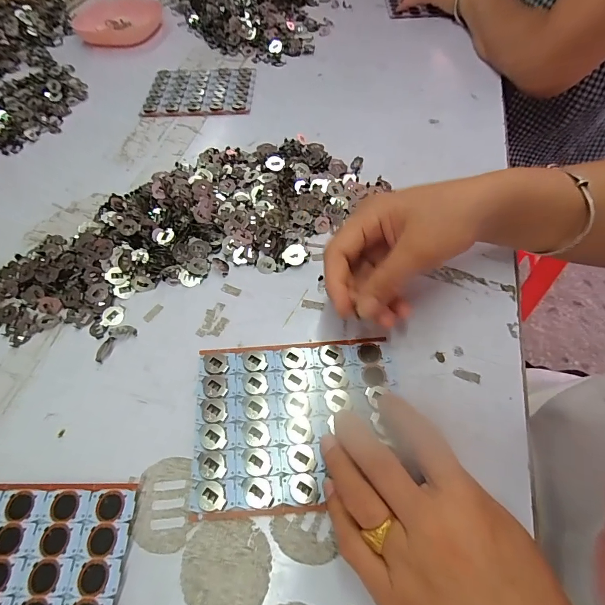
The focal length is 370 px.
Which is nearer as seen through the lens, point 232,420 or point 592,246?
point 232,420

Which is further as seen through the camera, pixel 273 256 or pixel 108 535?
pixel 273 256

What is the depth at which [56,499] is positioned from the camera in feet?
0.77

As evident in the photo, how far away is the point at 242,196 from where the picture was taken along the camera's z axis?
37.2cm

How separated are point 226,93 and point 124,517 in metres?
0.50

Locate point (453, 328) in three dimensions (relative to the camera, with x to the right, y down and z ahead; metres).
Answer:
(0.123, 0.021, 0.306)

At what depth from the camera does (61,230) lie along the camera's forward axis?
0.37 m

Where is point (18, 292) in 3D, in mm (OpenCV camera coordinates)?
(-259, -9, 321)

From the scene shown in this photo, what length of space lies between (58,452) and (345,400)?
0.682ft

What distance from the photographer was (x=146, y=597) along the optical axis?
0.700ft

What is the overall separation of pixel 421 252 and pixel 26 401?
31.8 cm

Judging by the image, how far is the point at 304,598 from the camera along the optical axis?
0.703ft

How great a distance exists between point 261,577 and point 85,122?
1.828ft

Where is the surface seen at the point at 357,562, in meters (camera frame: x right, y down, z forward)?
(0.029, 0.139, 0.199)

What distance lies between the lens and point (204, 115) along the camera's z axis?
1.559ft

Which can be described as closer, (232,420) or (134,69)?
(232,420)

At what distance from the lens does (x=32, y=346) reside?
0.30m

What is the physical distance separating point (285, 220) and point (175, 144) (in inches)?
7.83

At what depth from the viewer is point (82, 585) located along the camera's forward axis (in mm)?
211

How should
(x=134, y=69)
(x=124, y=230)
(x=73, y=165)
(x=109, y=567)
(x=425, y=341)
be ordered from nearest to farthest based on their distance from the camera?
(x=109, y=567), (x=425, y=341), (x=124, y=230), (x=73, y=165), (x=134, y=69)

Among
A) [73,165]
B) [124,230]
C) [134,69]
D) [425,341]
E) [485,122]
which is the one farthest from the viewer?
[134,69]

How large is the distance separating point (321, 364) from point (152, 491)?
0.15m

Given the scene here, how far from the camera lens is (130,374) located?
288 millimetres
